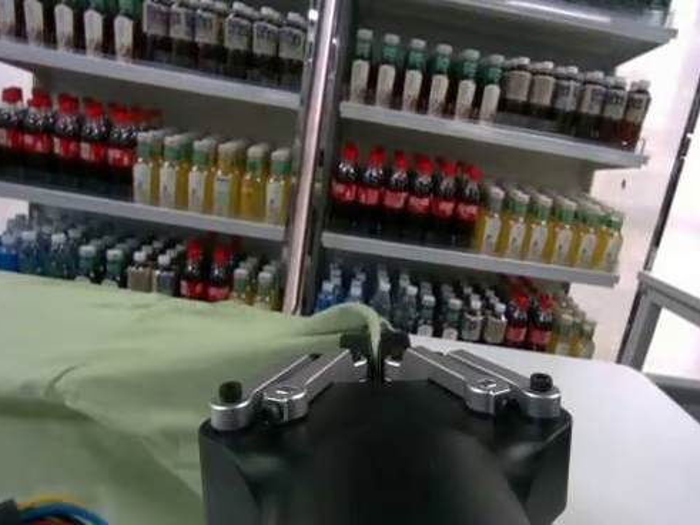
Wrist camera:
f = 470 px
**Question:** Is it the case that the surface at (625, 22) is closer to the camera than the surface at (350, 266)?
**Answer:** yep

**Question:** The surface at (459, 151) to the surface at (609, 183), how far? Round it.
**Answer:** approx. 0.5 m

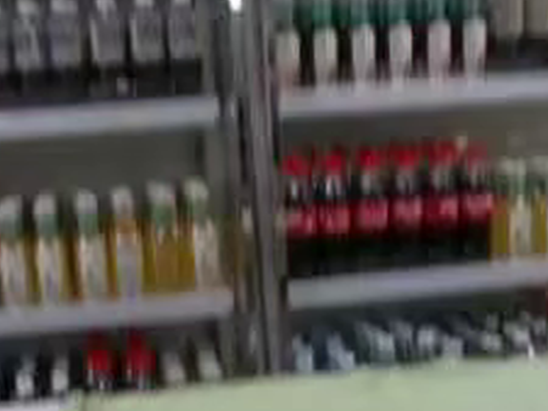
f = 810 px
**Question:** Is it the case that the surface at (81, 91) is closer to the camera than the surface at (181, 164)?
**Answer:** yep

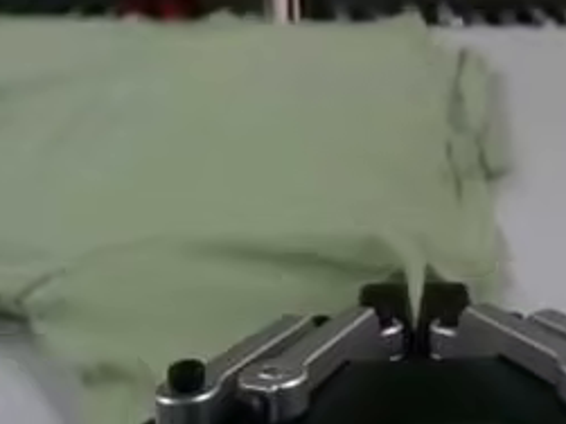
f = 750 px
**Question:** Is it the case that the surface at (195, 16) is closer to the camera than the surface at (224, 125)?
**Answer:** nope

